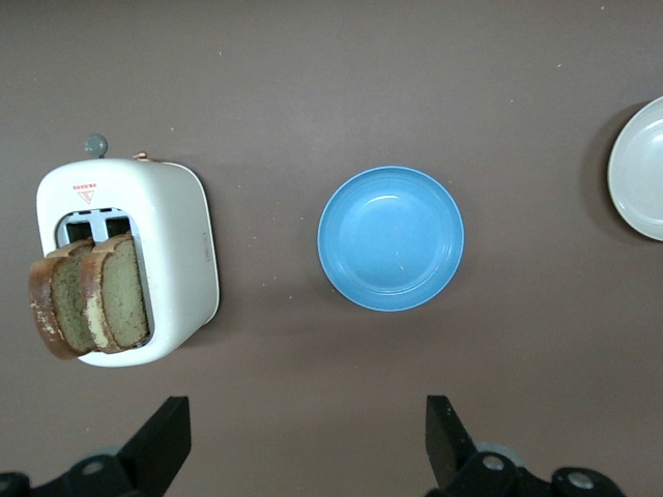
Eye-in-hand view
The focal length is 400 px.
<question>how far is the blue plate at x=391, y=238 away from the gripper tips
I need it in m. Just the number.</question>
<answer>0.414</answer>
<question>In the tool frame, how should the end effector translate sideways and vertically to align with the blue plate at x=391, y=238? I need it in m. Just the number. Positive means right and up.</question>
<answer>(0.088, 0.047)</answer>
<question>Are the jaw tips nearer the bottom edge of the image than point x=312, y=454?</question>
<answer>no</answer>
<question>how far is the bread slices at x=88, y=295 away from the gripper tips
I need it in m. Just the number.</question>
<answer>0.276</answer>
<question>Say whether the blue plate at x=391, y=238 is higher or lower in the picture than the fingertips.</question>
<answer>higher</answer>
